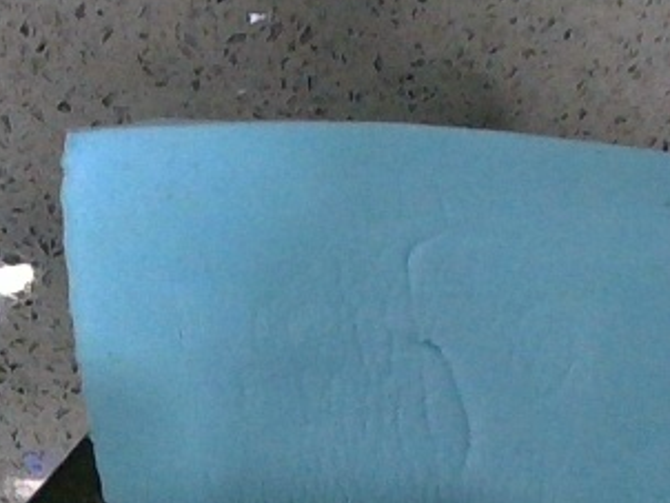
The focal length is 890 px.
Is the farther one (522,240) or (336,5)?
(336,5)

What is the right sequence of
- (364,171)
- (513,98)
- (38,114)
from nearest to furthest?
(364,171) → (38,114) → (513,98)

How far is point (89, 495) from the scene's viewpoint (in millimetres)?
75

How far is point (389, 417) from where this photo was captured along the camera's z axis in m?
0.070

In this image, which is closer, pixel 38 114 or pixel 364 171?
pixel 364 171

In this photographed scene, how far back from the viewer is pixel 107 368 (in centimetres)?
7.0

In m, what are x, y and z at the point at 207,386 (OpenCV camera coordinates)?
(-0.010, 0.011, 0.070)

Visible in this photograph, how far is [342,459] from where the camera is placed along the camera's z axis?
0.070 meters

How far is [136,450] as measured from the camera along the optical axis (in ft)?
0.233

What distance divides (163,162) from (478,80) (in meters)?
0.146

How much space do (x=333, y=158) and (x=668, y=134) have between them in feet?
0.557

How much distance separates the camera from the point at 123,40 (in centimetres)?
18.2

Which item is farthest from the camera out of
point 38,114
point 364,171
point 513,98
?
point 513,98

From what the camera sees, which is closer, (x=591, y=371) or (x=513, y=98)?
(x=591, y=371)

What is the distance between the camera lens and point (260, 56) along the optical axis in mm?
190

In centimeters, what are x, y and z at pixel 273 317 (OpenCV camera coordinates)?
(-0.5, 0.5, 6.9)

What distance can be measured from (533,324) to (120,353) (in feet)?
0.106

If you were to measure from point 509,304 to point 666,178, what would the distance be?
0.015 m

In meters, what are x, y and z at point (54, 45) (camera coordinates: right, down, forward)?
(-0.058, -0.042, 0.179)

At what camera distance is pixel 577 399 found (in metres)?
0.071

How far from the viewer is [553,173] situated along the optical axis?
0.068 meters

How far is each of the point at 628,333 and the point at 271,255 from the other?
0.029 m
